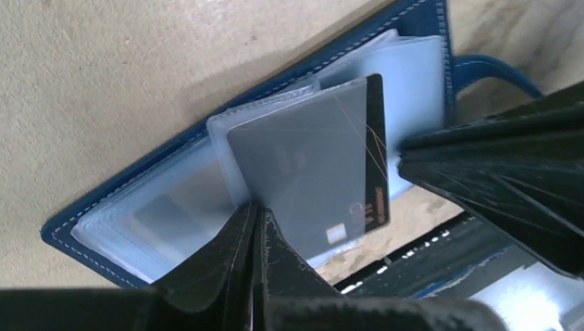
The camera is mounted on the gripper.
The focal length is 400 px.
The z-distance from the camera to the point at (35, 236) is 13.4 centimetres.
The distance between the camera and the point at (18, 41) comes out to 9.6 centimetres.
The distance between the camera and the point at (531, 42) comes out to 17.9 centimetres.
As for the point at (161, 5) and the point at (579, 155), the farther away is the point at (579, 155).
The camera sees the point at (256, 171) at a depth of 14.3 centimetres.
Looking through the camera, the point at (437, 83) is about 16.1 centimetres away.
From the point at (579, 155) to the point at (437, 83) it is 5.5 centimetres.
